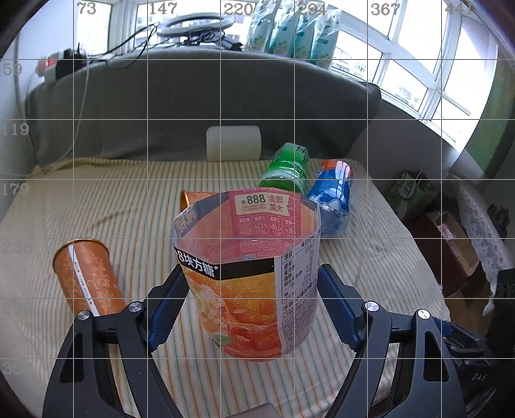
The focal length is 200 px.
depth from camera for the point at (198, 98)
The camera is separated from the point at (198, 98) by 30.0 cm.
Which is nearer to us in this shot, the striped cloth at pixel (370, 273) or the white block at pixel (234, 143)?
Comparing the striped cloth at pixel (370, 273) and the white block at pixel (234, 143), the smaller distance from the camera belongs to the striped cloth.
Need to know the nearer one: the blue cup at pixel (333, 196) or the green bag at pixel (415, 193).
From the camera's viewpoint, the closer of the blue cup at pixel (333, 196) and the green bag at pixel (415, 193) is the blue cup.
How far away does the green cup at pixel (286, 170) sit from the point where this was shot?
The scene depth at the green cup at pixel (286, 170) is 24.9 cm.
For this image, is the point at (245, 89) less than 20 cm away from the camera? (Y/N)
N.
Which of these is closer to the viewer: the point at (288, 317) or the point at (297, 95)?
Looking at the point at (288, 317) and the point at (297, 95), the camera sits closer to the point at (288, 317).
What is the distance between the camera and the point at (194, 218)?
Looking through the camera, the point at (194, 218) is about 10.4 cm away.
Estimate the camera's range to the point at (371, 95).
The point at (371, 95) is at a depth of 33.2 cm.
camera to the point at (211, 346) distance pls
The depth of the point at (211, 346) is 15.4 cm.
